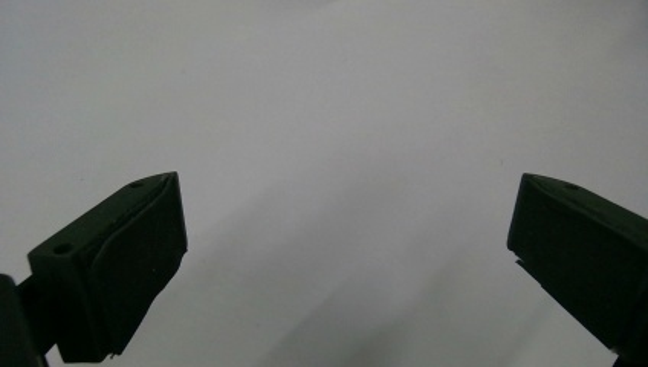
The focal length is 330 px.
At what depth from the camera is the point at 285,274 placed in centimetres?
14.2

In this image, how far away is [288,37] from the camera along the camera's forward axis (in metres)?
0.240

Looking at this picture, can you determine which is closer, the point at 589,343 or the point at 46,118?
the point at 589,343

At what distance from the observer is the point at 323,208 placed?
0.523ft

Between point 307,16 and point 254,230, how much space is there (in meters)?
0.183

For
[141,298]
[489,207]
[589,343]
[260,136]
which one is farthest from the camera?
[260,136]

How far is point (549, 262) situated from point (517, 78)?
0.168 metres

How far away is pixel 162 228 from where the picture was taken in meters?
0.081

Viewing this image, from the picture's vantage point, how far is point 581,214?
7.0 cm

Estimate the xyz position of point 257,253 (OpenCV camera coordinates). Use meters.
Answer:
(-0.029, 0.031, 0.148)

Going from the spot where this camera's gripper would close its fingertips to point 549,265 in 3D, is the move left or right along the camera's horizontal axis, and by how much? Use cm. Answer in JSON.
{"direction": "right", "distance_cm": 4.4}

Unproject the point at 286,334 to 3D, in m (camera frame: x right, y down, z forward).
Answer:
(-0.014, 0.059, 0.129)

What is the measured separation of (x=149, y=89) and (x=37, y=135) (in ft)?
0.221

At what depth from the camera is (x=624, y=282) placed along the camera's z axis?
0.204 ft

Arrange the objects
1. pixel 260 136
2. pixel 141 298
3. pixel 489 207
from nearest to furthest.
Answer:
pixel 141 298 < pixel 489 207 < pixel 260 136

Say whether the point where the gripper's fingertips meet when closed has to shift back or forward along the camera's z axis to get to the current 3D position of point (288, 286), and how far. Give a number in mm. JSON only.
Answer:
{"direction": "forward", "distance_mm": 27}

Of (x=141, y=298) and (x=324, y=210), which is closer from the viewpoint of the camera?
(x=141, y=298)

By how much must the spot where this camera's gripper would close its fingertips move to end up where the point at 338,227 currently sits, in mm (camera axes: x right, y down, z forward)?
(-3, 14, 42)

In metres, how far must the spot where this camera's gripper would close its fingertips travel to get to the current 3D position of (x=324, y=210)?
0.048

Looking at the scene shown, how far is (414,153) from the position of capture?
0.176 metres

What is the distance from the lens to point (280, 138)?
0.185m

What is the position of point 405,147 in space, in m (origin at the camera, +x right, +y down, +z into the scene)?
(0.045, -0.019, 0.179)

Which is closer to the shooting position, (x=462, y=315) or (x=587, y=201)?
(x=587, y=201)

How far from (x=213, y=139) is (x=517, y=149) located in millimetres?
166

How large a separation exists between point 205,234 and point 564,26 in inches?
10.99

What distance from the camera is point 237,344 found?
0.127 m

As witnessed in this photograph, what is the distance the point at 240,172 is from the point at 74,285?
0.120 m
